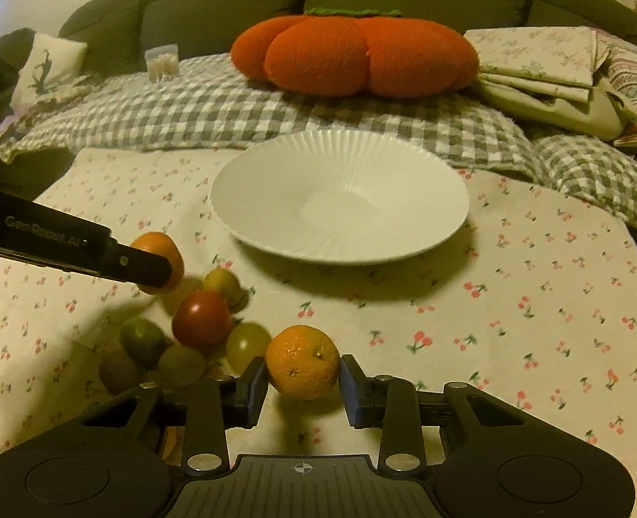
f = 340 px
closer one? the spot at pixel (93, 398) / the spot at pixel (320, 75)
the spot at pixel (93, 398)
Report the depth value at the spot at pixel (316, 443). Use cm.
15.3 centimetres
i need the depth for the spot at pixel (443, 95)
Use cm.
42.8 centimetres
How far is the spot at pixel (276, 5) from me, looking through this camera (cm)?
73.6 centimetres
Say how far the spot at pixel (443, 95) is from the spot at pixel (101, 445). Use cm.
52.1 centimetres
